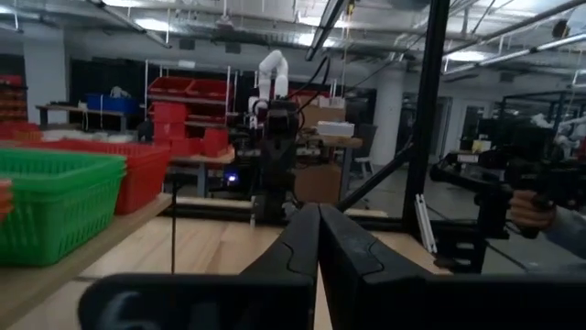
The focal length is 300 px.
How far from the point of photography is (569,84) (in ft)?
16.66

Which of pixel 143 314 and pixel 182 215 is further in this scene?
pixel 182 215

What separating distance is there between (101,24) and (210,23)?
5.872 feet

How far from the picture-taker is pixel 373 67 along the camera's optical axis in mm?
5424

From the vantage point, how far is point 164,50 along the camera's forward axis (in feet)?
16.38

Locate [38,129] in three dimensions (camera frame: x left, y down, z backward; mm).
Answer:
(2243, -338, -2568)

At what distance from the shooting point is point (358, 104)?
5357 mm

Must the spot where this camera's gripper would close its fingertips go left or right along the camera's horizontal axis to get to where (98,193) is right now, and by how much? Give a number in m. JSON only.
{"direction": "left", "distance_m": 0.191}

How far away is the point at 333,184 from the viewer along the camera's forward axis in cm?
274.3

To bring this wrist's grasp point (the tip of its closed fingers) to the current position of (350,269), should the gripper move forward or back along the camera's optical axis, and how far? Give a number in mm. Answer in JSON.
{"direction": "back", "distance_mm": 41}

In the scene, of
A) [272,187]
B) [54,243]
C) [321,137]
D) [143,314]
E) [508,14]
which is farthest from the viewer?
[508,14]

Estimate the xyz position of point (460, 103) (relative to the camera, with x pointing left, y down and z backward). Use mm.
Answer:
(-3043, -1201, -5428)

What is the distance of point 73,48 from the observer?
189.38 inches

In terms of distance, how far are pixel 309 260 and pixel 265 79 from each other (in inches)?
102.93

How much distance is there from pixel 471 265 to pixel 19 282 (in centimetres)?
96.1

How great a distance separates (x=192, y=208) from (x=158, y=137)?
1.73 metres

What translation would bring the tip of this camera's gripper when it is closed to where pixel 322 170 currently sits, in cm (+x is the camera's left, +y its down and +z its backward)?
(-24.4, 0.5, -261.6)

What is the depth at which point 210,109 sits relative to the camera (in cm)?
484.0

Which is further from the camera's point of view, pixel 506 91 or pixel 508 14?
pixel 506 91

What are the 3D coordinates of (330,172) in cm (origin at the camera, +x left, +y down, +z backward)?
(-33.0, 4.1, -273.0)

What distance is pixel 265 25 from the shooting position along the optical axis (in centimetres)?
504.6

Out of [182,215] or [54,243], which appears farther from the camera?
[182,215]

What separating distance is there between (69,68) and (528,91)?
7879 millimetres

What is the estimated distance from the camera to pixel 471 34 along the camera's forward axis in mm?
4718

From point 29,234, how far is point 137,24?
5.71m

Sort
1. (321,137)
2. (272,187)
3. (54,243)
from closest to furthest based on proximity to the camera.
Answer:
(54,243), (272,187), (321,137)

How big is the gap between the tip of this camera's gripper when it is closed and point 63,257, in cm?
25.3
